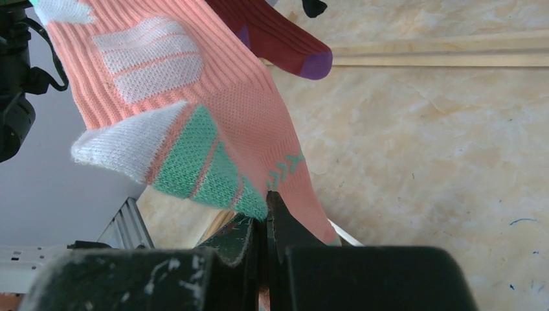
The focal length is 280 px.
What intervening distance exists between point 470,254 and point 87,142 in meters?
0.313

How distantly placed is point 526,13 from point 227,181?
43.4 centimetres

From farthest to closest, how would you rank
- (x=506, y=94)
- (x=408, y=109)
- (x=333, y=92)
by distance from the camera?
(x=333, y=92)
(x=408, y=109)
(x=506, y=94)

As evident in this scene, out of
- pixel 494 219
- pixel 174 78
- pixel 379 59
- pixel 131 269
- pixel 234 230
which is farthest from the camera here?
pixel 379 59

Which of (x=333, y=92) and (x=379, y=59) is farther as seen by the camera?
(x=333, y=92)

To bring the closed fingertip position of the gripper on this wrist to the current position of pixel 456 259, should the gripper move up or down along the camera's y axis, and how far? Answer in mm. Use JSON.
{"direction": "down", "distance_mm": 77}

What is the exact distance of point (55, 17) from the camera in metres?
0.121

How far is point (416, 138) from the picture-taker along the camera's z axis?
34.5 cm

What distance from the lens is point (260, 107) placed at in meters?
0.139

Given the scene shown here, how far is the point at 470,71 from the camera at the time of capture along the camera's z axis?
0.341m

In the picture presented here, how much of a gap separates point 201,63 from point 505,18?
0.411 m

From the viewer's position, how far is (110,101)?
104mm

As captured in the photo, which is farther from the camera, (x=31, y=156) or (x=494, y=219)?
(x=31, y=156)

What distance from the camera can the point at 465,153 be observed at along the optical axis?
11.92 inches

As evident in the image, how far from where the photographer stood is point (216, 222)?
0.496 meters

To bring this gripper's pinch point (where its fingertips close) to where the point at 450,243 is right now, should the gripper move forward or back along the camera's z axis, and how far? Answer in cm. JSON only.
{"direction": "forward", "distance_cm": 12.5}

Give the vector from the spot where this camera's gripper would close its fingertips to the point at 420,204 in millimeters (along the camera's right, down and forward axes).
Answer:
(165, 31, 159)

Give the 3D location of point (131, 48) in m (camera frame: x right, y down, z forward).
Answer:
(-0.061, -0.046, 0.118)

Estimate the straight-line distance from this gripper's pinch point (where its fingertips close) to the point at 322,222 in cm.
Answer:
5.4

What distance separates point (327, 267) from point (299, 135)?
447 mm

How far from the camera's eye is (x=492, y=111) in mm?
305

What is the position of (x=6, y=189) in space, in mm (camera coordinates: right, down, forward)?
(-593, 71, 613)

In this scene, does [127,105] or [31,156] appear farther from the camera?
[31,156]

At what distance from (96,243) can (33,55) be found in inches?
16.00

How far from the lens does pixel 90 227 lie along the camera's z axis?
29.39 inches

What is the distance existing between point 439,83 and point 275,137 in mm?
311

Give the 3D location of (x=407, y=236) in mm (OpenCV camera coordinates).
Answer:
(144, 86, 301)
